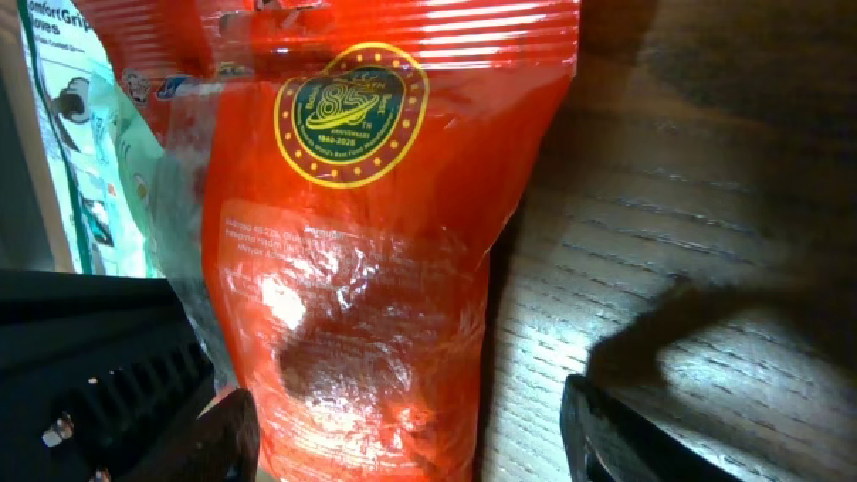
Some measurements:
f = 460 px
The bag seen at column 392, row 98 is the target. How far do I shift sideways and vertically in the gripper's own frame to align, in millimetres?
1 millimetre to the left, 62 millimetres up
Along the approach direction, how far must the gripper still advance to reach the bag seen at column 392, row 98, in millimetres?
17 millimetres
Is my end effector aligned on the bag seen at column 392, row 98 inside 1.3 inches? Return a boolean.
false
